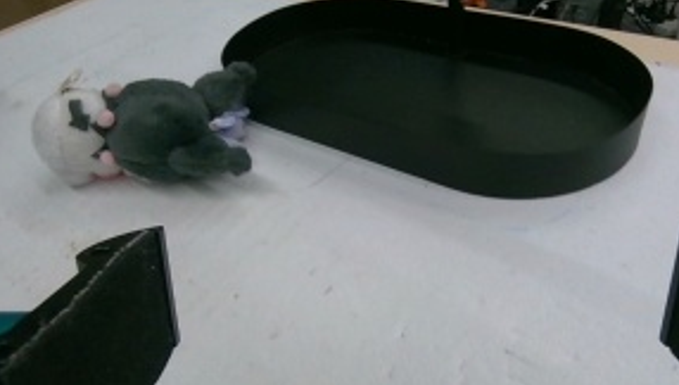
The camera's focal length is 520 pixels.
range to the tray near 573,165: 25.3 cm
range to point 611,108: 31.7 cm
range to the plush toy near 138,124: 29.2 cm
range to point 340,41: 44.0 cm
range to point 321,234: 26.9 cm
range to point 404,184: 29.0 cm
